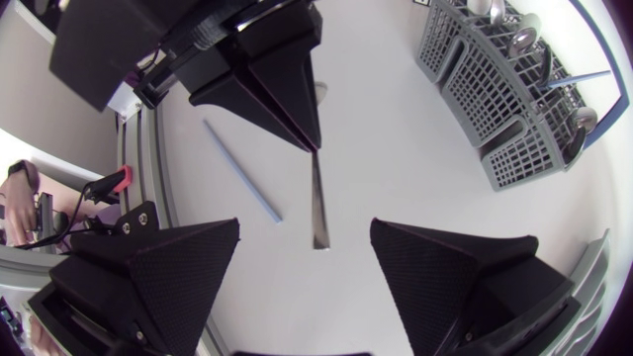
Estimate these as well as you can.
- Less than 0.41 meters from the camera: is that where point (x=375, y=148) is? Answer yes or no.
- yes
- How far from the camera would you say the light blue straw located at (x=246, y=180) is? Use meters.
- approximately 0.248 meters
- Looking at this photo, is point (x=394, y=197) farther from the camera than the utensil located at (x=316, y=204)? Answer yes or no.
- yes
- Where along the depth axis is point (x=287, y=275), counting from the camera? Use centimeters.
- approximately 21.5 centimeters
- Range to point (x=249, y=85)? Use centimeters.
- approximately 9.8 centimeters
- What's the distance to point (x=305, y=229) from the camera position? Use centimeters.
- approximately 22.7 centimeters
